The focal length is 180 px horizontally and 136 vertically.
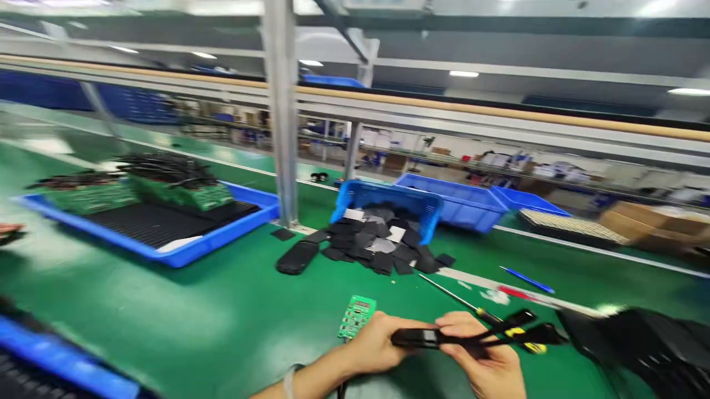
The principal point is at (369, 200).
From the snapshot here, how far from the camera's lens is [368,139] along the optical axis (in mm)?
3887

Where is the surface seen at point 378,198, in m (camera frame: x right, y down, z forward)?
(0.035, -0.011, 0.696)

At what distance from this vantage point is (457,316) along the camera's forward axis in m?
0.24

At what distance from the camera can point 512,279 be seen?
69.9cm

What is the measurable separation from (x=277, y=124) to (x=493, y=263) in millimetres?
972

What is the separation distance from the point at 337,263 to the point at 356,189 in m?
0.37

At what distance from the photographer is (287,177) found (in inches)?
19.13

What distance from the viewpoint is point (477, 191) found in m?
0.95

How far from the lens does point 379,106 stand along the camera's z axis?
34.4 centimetres

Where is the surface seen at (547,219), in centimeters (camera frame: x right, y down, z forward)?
(90.0, 12.5, 89.0)

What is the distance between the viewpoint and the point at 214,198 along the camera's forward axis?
58.9cm

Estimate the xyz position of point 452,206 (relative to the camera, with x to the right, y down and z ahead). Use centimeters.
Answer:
(34.5, 3.2, 72.8)

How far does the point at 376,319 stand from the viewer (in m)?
0.27

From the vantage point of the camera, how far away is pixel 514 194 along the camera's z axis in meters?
1.35

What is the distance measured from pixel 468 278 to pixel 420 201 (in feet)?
1.09

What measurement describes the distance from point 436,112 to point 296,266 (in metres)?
0.53
